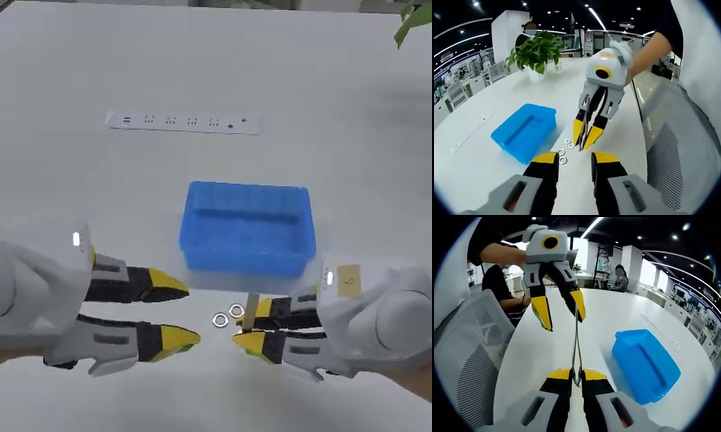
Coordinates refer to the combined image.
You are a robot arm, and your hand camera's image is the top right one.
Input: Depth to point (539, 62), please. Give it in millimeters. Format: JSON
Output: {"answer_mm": 548}
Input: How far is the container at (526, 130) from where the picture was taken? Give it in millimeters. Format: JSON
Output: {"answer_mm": 283}
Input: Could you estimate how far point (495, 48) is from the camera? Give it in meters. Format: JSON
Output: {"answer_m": 2.254}
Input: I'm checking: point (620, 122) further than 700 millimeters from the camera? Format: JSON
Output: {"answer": false}
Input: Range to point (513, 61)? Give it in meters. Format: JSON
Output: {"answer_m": 0.500}
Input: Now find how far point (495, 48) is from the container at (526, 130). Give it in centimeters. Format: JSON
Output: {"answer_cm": 386.3}
